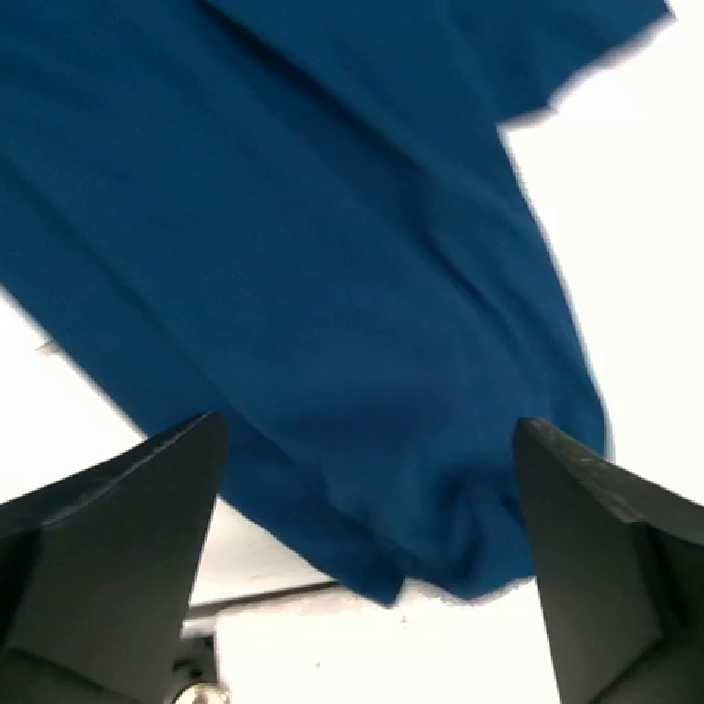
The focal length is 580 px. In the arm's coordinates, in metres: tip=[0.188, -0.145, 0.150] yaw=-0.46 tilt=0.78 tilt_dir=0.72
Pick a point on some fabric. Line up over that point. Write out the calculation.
Fabric: at (254, 206)
Where the gripper would land: (279, 350)
Gap right in the picture ≈ -0.010 m
Gap up in the picture ≈ 0.065 m
Picture right, in the arm's axes = (cos(yaw), sin(yaw)) = (cos(-0.46), sin(-0.46)) = (0.896, -0.444)
Picture up, in the arm's axes = (-sin(yaw), cos(yaw)) = (0.444, 0.896)
Move = gap right × picture right + gap up × picture up = -0.010 × (0.896, -0.444) + 0.065 × (0.444, 0.896) = (0.020, 0.063) m
Target = tip + move = (0.188, -0.145) + (0.020, 0.063) = (0.208, -0.082) m
Length of the move = √(0.020² + 0.063²) = 0.066 m
Lined up to begin with (within 0.02 m)? 0.066 ≥ 0.02, so no
